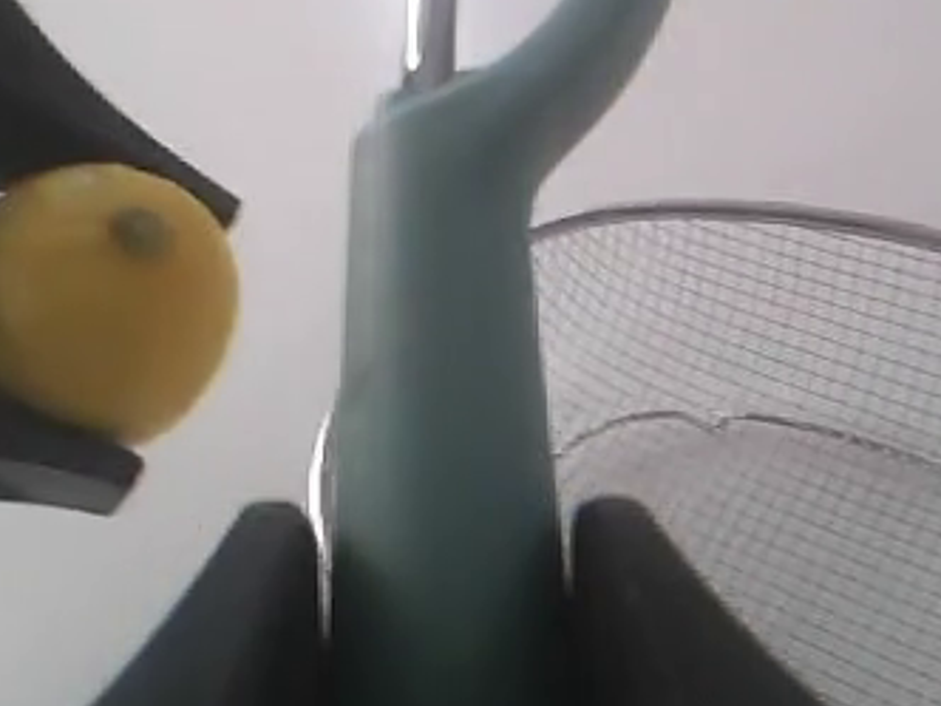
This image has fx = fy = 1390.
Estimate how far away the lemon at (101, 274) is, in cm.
28.0
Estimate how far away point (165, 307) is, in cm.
27.6
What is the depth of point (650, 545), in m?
0.11
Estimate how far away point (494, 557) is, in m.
0.10
